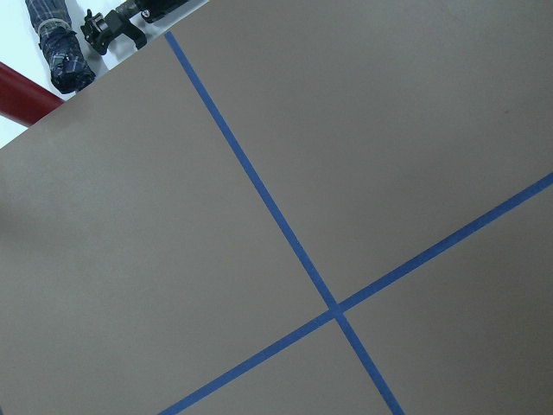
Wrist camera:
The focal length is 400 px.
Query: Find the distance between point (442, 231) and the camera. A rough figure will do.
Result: 16 inches
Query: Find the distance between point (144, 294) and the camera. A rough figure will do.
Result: 18 inches
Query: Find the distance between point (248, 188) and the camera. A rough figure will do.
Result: 18 inches
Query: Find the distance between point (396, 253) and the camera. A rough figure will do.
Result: 16 inches
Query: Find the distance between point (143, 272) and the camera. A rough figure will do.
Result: 18 inches
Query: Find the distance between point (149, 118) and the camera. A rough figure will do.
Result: 20 inches
